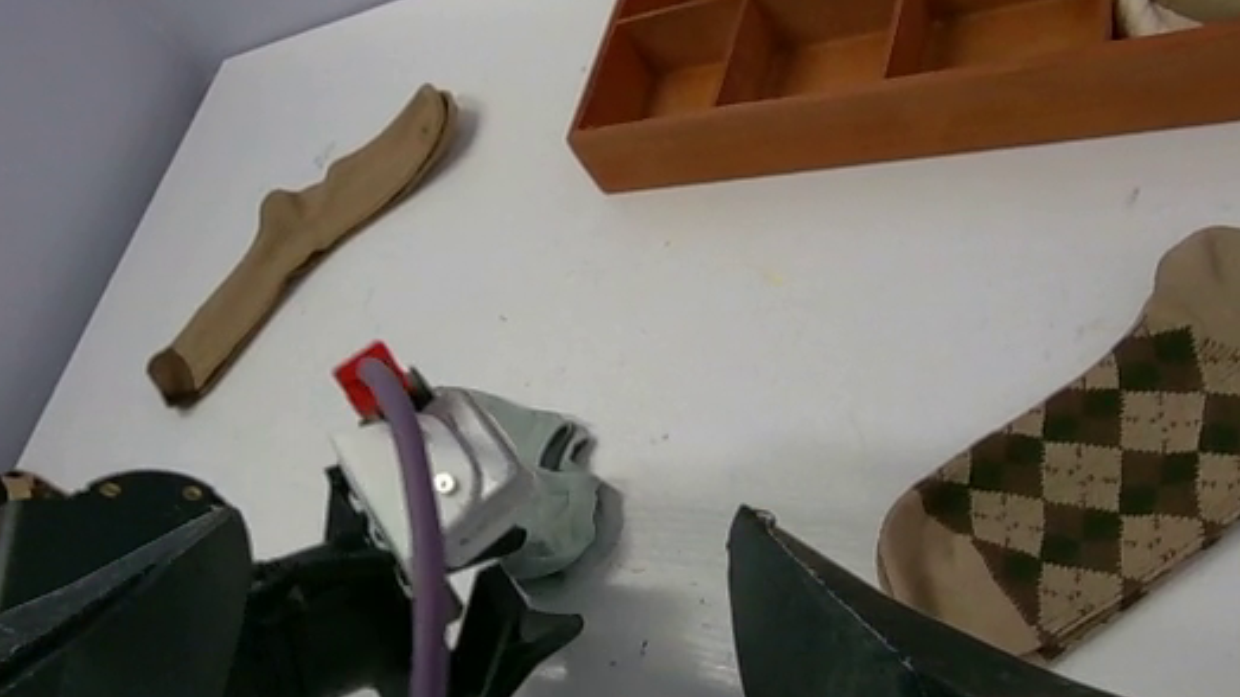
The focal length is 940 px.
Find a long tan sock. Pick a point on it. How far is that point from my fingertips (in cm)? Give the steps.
Where the fingertips would meet: at (483, 536), depth ~ 14.9 cm
Long tan sock: at (1063, 513), depth ~ 33.1 cm
Ahead = object depth - fingertip depth = 33.1 - 14.9 = 18.2 cm
Right of the fingertips ~ 20.1 cm
Down from the fingertips ~ 1.5 cm
Distance = sqrt(ahead**2 + right**2 + down**2) = sqrt(18.2**2 + 20.1**2 + 1.5**2) = 27.2 cm
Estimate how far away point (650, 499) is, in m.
0.441
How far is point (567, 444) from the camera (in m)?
0.476
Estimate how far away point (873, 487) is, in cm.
38.5
